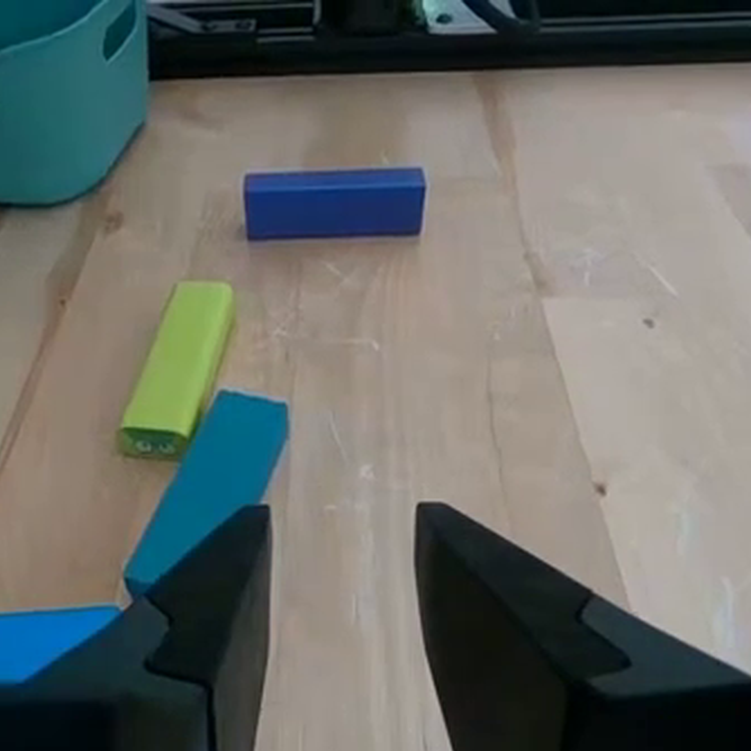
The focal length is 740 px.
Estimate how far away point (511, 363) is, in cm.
26.0
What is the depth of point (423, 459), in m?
0.233
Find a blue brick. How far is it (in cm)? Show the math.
Pixel: (349, 201)
Edges: (246, 206), (423, 200)
Span in the image = sqrt((423 - 246)^2 + (206 - 200)^2) = 177 px
Physical span: about 7.4 cm
Distance = focal length * physical span / span in the image = 740 * 7.4 / 177 = 30.9 cm
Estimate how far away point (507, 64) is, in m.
0.425
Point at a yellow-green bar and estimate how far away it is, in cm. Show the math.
Pixel: (181, 372)
Edges: (148, 358), (211, 382)
Span in the image = sqrt((211 - 148)^2 + (382 - 358)^2) = 67 px
Physical span: about 2.4 cm
Distance = focal length * physical span / span in the image = 740 * 2.4 / 67 = 26.5 cm
